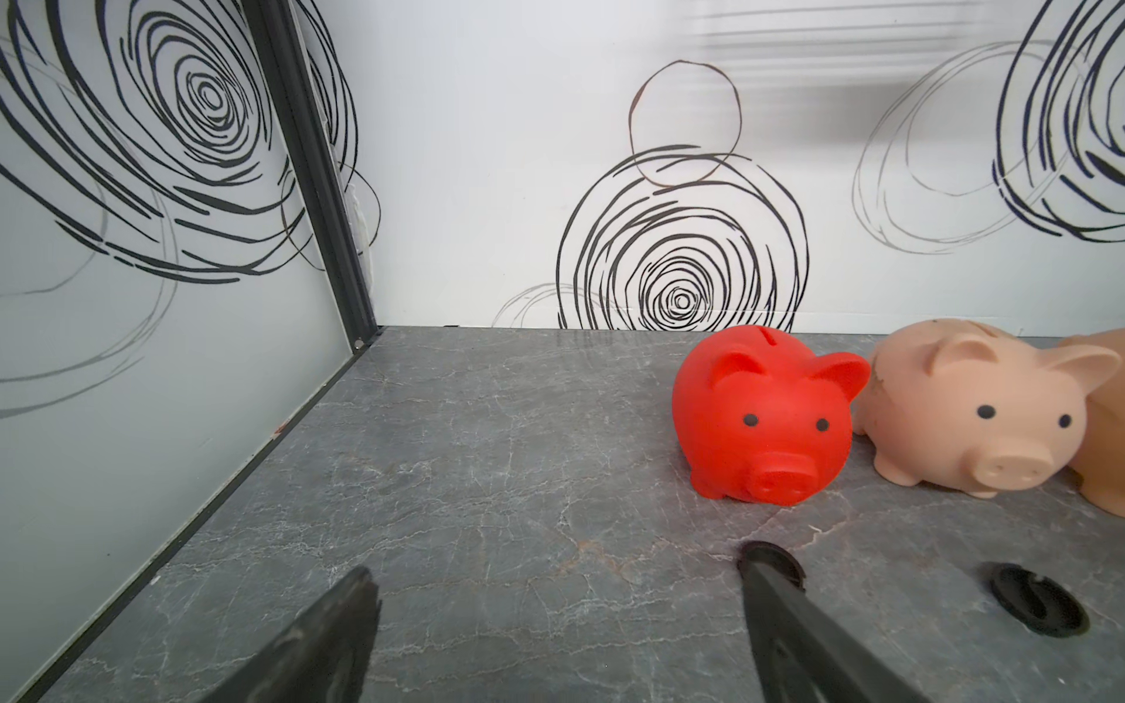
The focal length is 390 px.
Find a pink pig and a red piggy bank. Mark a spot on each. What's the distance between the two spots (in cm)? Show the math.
Pink pig: at (970, 406), depth ≈ 23.1 cm
Red piggy bank: at (763, 396), depth ≈ 22.1 cm
Offset in the image plane ≈ 12.7 cm
Depth offset = 23.1 − 22.1 = 1.0 cm
Distance = √(offset in the image plane² + depth offset²) = √(12.7² + 1.0²) = 12.7 cm
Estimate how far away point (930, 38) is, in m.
0.381
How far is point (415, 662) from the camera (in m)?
0.200
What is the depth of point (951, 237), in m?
0.455
